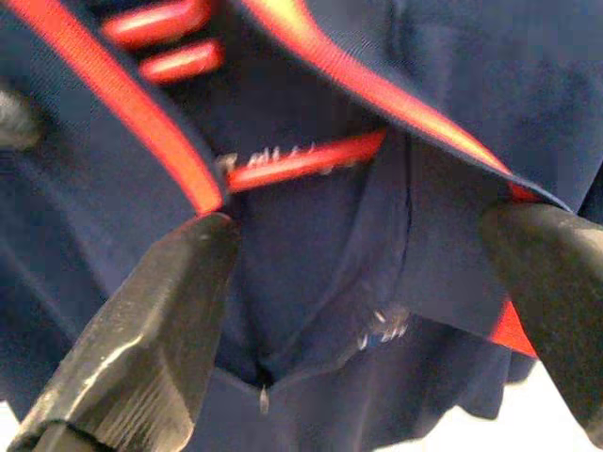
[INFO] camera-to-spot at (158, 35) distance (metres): 0.089
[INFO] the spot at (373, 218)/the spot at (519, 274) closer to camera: spot at (519, 274)
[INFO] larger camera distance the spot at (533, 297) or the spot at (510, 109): spot at (510, 109)
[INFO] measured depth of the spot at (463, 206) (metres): 0.103
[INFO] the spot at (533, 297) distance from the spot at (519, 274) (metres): 0.006
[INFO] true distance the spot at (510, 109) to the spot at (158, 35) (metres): 0.091
